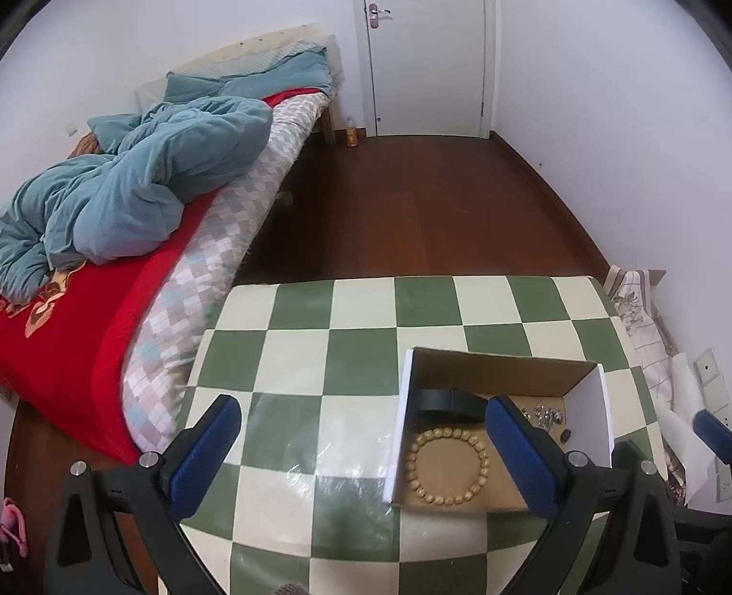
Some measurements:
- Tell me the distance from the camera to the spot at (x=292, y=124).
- The depth is 36.3 in.
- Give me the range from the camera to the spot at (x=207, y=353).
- 12.5 in from the camera.
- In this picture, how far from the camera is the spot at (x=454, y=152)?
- It's roughly 67.7 in from the lens.
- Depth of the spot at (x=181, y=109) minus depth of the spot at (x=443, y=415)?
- Something like 16.4 in.
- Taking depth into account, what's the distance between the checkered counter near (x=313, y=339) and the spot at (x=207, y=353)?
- That's roughly 5.4 in.
